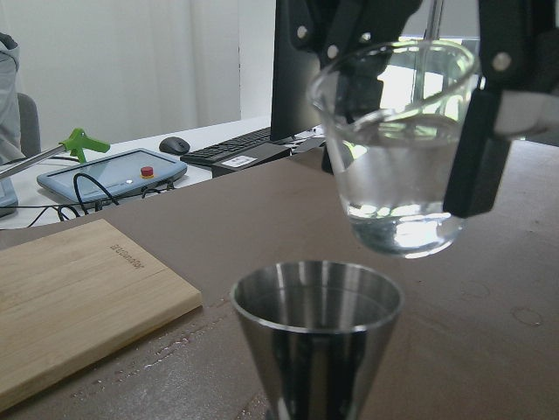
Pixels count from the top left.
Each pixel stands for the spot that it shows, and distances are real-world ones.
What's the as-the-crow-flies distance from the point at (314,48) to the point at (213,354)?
Around 29.4 centimetres.
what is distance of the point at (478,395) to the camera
Its depth is about 33.4 centimetres.
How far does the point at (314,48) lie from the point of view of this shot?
Approximately 16.5 centimetres.
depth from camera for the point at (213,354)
It's about 37.1 centimetres away.
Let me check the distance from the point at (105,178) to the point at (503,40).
About 98.6 centimetres.
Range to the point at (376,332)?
About 9.9 centimetres.
